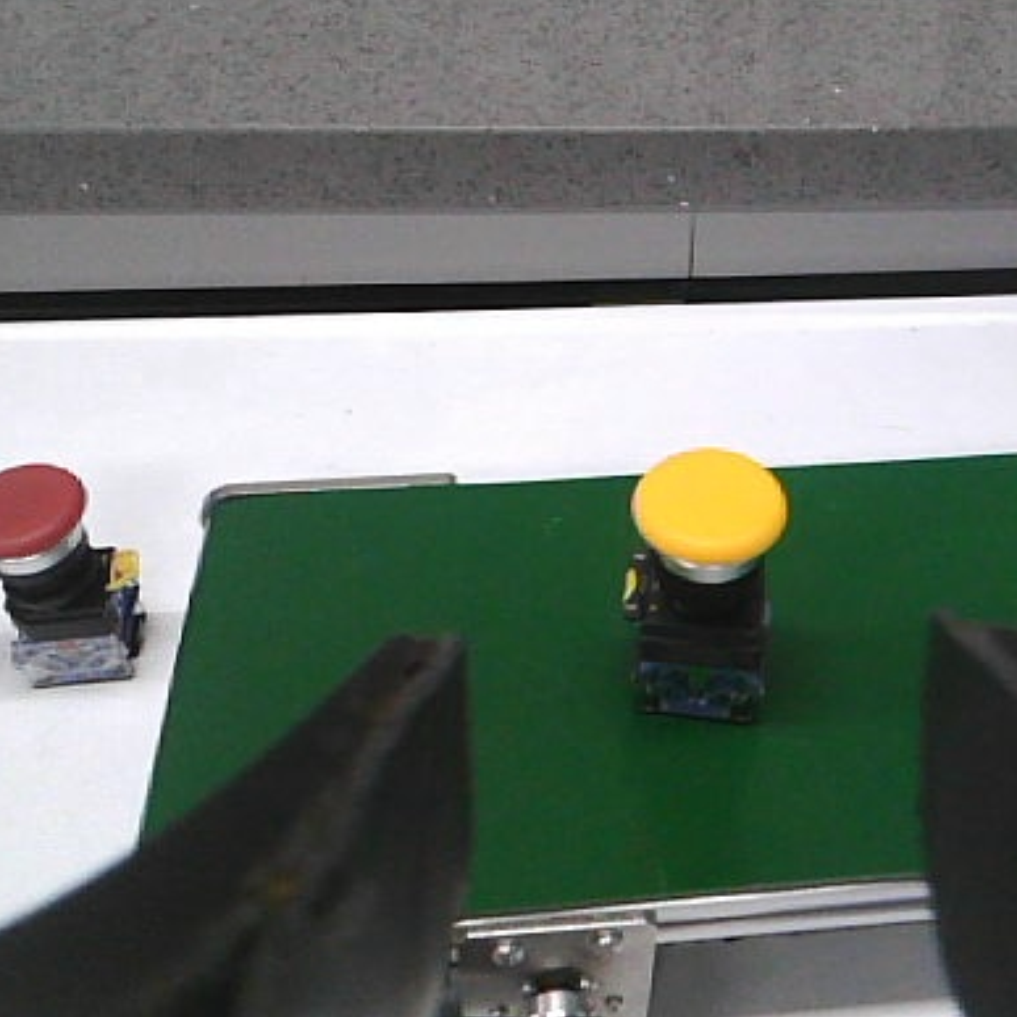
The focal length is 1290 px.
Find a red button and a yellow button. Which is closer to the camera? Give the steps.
Red button: pixel (24, 511), depth ~ 40.0 cm
Yellow button: pixel (708, 505), depth ~ 33.0 cm
Compare the depths: 33.0 < 40.0
Answer: yellow button
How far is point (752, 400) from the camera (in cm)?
56.2
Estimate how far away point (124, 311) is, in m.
0.588
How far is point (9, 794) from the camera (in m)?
0.412
